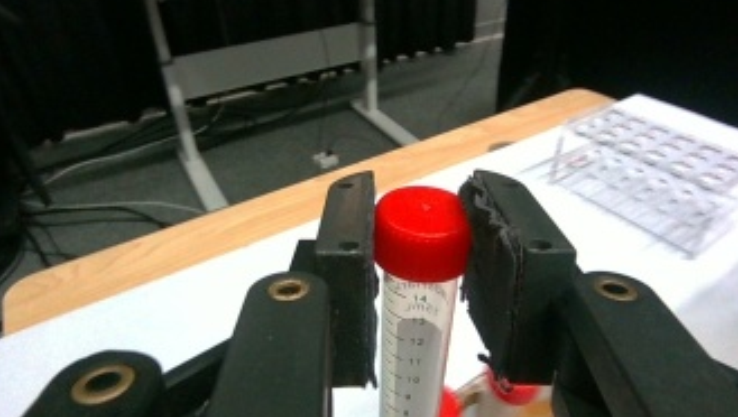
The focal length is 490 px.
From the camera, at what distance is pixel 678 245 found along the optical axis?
1.405 feet

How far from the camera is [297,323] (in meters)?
0.064

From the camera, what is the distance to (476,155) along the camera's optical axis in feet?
1.989

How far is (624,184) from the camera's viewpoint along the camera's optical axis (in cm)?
46.5

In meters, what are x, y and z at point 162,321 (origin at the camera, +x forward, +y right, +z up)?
(0.379, -0.159, -0.087)

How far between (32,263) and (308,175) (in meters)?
0.838

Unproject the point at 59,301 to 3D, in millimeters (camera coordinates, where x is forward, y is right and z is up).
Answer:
(426, -268, -81)

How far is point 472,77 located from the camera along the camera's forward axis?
235.8cm

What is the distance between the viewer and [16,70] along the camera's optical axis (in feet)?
5.658

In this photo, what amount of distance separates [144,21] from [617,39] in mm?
1373

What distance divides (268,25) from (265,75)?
323 mm

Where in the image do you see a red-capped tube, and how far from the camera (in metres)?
(418, 299), 0.093 metres

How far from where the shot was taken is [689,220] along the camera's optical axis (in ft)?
1.352

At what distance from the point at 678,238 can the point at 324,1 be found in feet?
6.400

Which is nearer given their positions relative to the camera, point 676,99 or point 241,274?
point 241,274

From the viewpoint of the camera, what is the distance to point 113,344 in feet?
1.185

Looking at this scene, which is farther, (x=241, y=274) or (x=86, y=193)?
(x=86, y=193)

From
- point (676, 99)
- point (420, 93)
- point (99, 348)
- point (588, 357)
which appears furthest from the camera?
point (420, 93)
